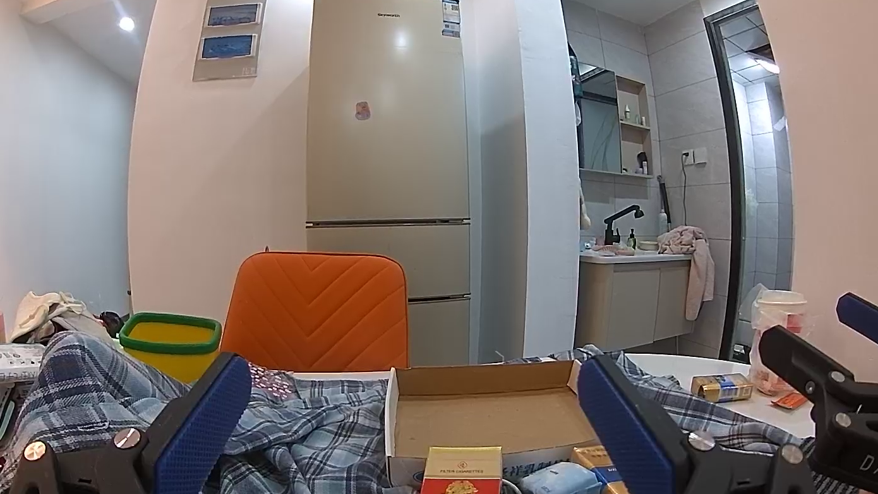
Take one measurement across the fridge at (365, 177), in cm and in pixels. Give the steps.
Actual span ≈ 50.6 cm
Edge pixels: (307, 178), (467, 177)
Span in pixels = √((467 − 307)² + (178 − 177)²) = 160 px
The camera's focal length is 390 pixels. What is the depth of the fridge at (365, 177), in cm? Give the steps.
Distance = focal length × actual span ÷ span in pixels = 390 × 50.6 ÷ 160 = 123.3 cm
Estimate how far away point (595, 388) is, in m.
0.096
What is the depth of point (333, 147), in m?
1.146
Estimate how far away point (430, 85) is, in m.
1.199
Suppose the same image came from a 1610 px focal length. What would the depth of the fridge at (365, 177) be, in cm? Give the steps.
Distance = focal length × actual span ÷ span in pixels = 1610 × 50.6 ÷ 160 = 509.2 cm
